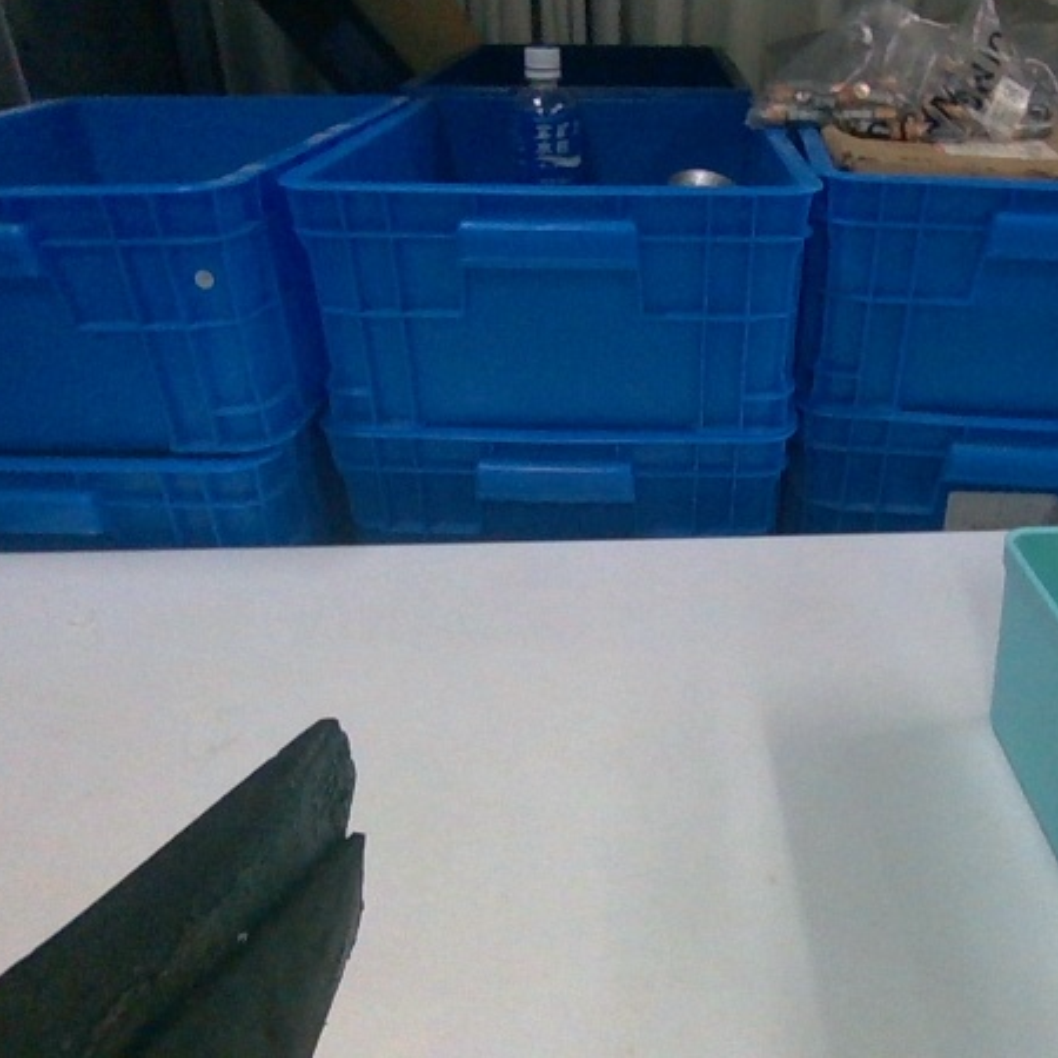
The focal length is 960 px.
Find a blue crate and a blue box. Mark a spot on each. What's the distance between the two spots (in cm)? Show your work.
Blue crate: at (621, 304), depth ≈ 57.0 cm
Blue box: at (1038, 299), depth ≈ 60.4 cm
Gap in the image plane ≈ 26.3 cm
Depth gap = 60.4 − 57.0 = 3.4 cm
Distance = √(gap in the image plane² + depth gap²) = √(26.3² + 3.4²) = 26.5 cm
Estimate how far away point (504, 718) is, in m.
0.460
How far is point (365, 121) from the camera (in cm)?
70.4
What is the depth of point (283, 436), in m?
0.581
